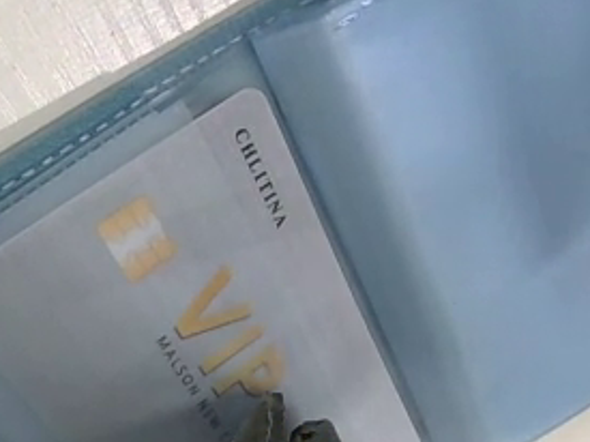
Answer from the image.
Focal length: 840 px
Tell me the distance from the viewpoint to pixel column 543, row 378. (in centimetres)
around 16.4 centimeters
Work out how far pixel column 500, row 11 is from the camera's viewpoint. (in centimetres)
around 13.6 centimeters
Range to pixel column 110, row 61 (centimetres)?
around 12.5 centimeters
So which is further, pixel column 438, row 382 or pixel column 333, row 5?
pixel column 438, row 382
